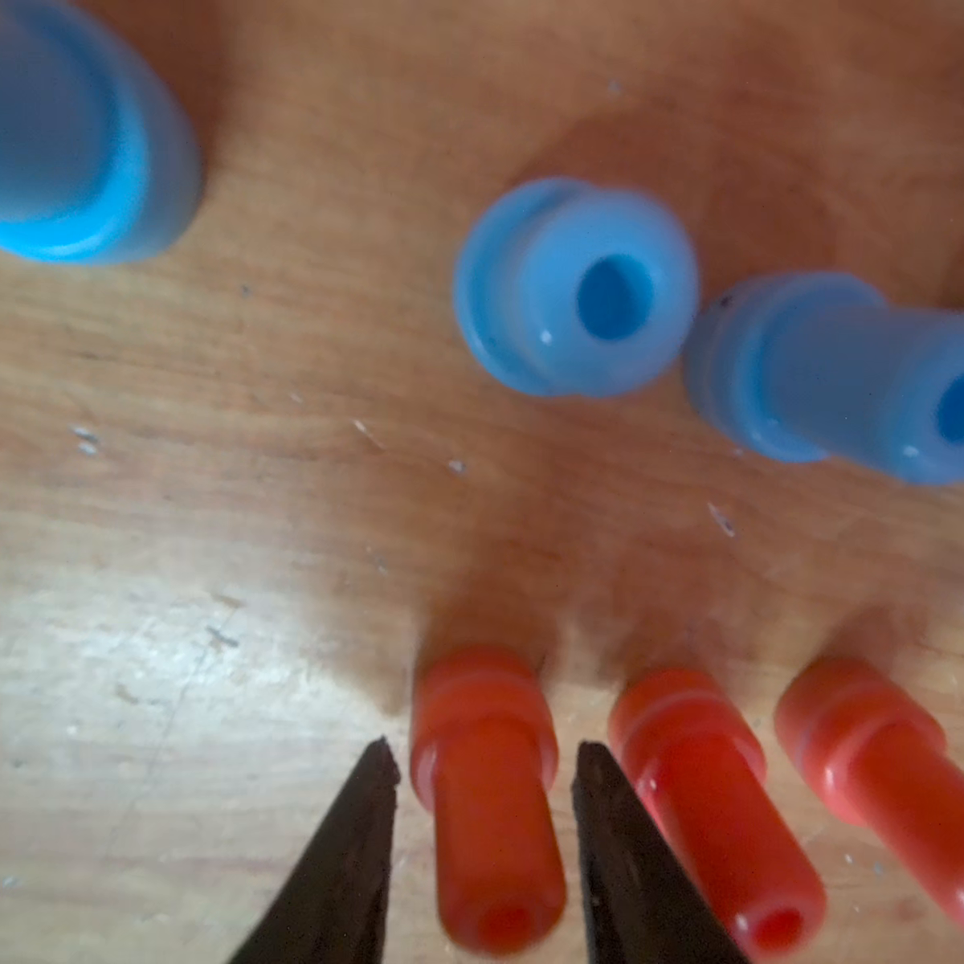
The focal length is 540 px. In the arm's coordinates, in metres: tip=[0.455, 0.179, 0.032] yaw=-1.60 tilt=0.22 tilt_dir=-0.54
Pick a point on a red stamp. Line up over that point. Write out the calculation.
Red stamp: pixel (496, 833)
Going straight down, the gripper lands at: (491, 778)
Error right in the image ≈ -0.001 m
Error up in the image ≈ 0.009 m (measured in the arm's xy plane; from this camera angle, the point appears below the landing spot)
Image right, in the arm's axes = (cos(yaw), sin(yaw)) = (cos(-1.60), sin(-1.60)) = (-0.029, -1.000)
Image up, in the arm's axes = (-sin(yaw), cos(yaw)) = (1.000, -0.029)
Move = error right * image right + error up * image up = -0.001 * (-0.029, -1.000) + 0.009 * (1.000, -0.029) = (0.009, 0.001) m
Goal = tip + move = (0.455, 0.179) + (0.009, 0.001) = (0.464, 0.180) m
Length of the move = sqrt(0.009^2 + 0.001^2) = 0.009 m
Lined up before the move (within 0.02 m)? 0.009 < 0.02, so yes
